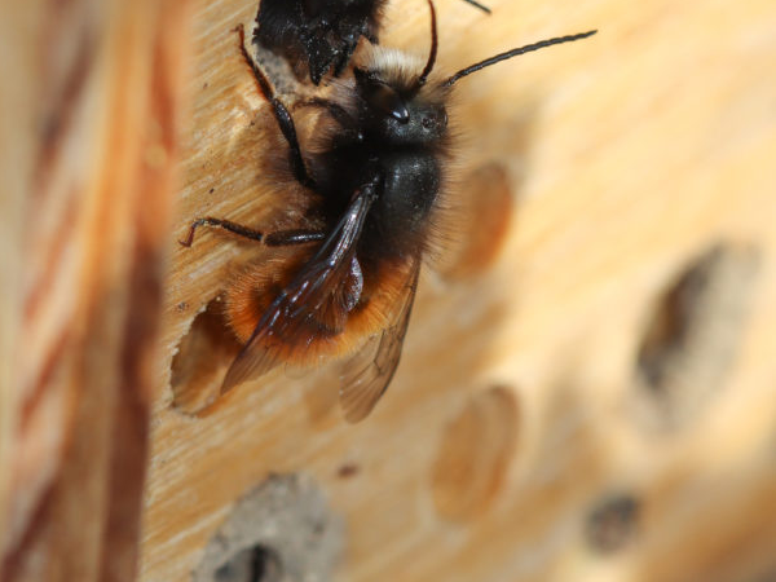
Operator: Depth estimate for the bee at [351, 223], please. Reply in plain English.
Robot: The bee at [351, 223] is at a depth of 8.1 centimeters.
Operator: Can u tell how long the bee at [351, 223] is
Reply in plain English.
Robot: The real-world length of the bee at [351, 223] comes to approximately 1.4 centimeters.
